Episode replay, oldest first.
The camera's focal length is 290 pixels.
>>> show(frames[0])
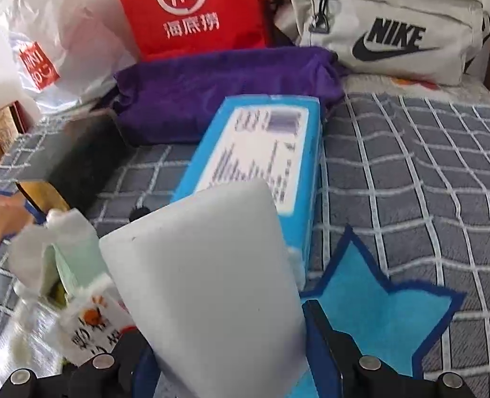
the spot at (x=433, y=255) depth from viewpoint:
17 centimetres
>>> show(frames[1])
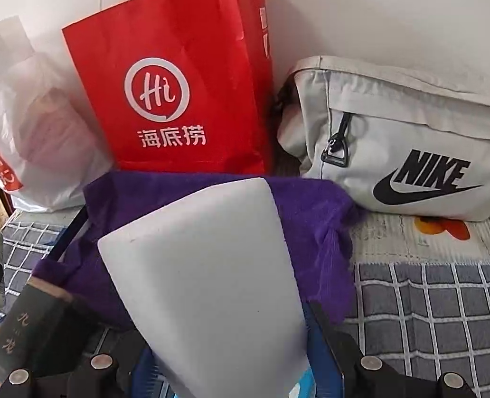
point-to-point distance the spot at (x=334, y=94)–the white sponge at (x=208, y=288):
28 centimetres
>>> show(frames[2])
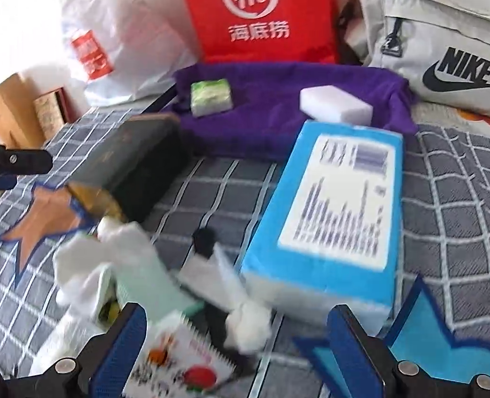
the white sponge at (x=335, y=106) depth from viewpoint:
30 centimetres
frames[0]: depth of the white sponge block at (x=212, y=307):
8 centimetres
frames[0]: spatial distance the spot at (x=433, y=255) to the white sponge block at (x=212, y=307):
17 centimetres
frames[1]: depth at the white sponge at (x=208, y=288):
8 centimetres
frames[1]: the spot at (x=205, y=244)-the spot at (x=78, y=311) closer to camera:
the spot at (x=205, y=244)
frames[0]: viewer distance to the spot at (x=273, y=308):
9 centimetres
